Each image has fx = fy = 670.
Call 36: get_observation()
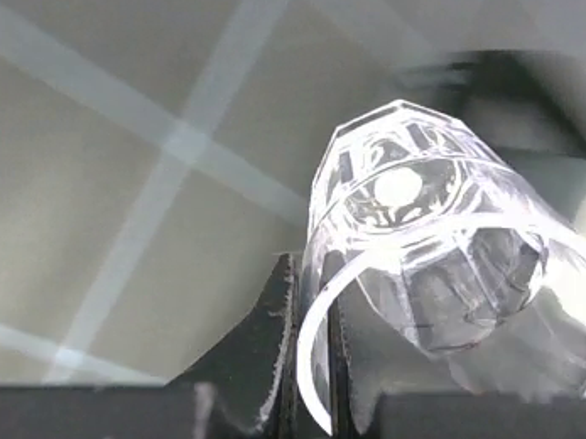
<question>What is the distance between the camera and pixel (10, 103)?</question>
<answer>26.9cm</answer>
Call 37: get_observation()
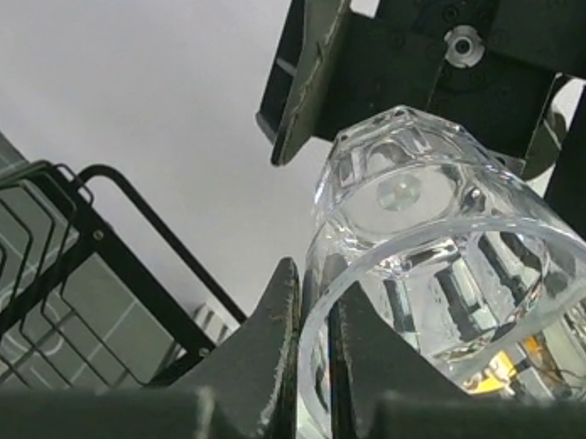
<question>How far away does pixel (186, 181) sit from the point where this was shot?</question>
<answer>90.5cm</answer>
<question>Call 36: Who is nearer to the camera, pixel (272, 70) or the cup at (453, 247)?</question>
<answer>the cup at (453, 247)</answer>
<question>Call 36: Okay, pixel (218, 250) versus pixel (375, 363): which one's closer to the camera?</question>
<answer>pixel (375, 363)</answer>
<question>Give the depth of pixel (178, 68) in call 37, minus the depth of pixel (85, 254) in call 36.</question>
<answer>55.5cm</answer>
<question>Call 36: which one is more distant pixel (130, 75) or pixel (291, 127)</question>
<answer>pixel (291, 127)</answer>
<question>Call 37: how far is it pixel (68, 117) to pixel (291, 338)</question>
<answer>85.5cm</answer>
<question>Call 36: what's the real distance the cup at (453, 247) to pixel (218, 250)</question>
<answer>19.6cm</answer>
